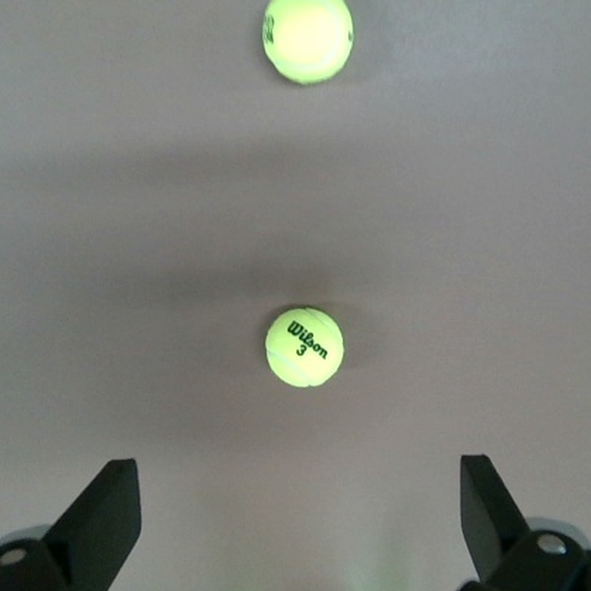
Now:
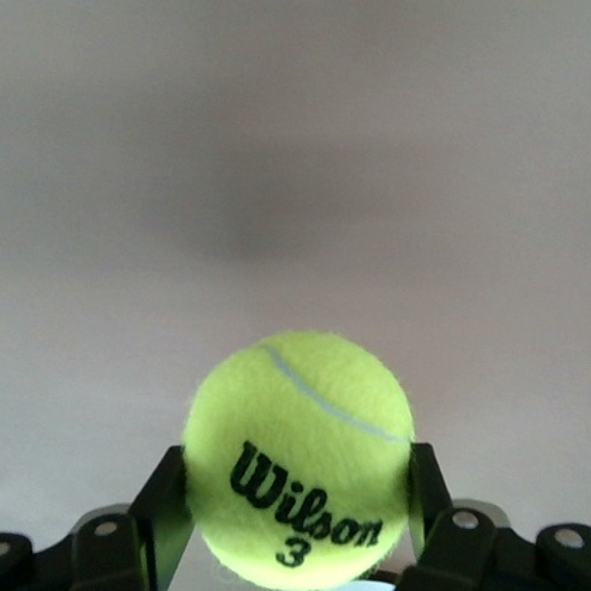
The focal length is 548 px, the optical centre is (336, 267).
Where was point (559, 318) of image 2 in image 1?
[401, 329]
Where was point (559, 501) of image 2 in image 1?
[435, 505]
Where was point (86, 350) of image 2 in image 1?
[39, 397]
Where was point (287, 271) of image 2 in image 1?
[207, 308]
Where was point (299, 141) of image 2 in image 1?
[216, 210]
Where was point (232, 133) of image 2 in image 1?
[170, 206]
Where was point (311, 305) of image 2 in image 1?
[226, 335]
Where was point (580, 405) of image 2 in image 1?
[430, 404]
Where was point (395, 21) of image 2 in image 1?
[272, 134]
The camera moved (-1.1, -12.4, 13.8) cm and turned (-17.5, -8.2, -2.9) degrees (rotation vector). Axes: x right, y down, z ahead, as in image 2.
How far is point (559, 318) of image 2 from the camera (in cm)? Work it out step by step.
Match in image 1: (401, 329)
Lens distortion: small
With the camera's turn undone = (401, 329) rotated by (17.5, 8.2, 2.9) degrees = (485, 165)
Disparity in y = 165 - 318 = -153 px
Pixels from centre = 165 - 267 = -102 px
Depth = (focal length · move down - pixels from centre · move ahead) / disparity = (548 · (-12.4) - (-102) · 13.8) / (-153) = (-6795.2 - (-1407.6)) / (-153) = -5387.6 / (-153) = 35.2 cm
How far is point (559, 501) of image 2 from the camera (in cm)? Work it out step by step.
Match in image 1: (435, 505)
Lens distortion: small
With the camera's turn undone = (435, 505) rotated by (17.5, 8.2, 2.9) degrees = (500, 335)
Disparity in y = 335 - 501 = -166 px
Pixels from centre = 335 - 267 = 68 px
Depth = (focal length · move down - pixels from centre · move ahead) / disparity = (548 · (-12.4) - 68 · 13.8) / (-166) = (-6795.2 - 938.4) / (-166) = -7733.6 / (-166) = 46.6 cm
